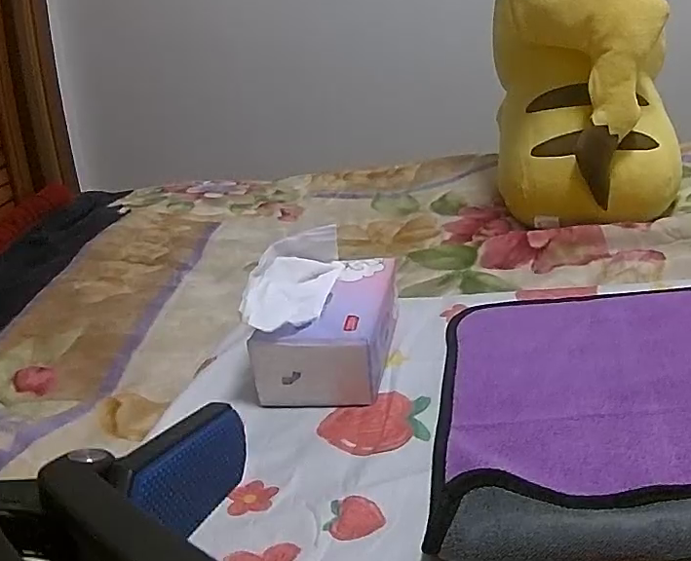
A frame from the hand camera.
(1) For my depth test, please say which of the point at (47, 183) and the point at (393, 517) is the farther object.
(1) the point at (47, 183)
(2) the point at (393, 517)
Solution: 1
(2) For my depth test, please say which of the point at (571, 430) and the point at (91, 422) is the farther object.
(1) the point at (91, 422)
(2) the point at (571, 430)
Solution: 1
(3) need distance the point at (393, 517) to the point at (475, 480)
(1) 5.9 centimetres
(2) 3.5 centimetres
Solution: 1
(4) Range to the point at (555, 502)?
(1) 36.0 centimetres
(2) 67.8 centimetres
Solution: 1
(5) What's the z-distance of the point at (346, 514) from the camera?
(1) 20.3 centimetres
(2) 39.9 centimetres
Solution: 2
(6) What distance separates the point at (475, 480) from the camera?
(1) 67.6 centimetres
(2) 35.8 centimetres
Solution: 2
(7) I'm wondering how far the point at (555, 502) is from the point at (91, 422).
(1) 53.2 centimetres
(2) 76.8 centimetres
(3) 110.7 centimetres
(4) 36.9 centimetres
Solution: 4
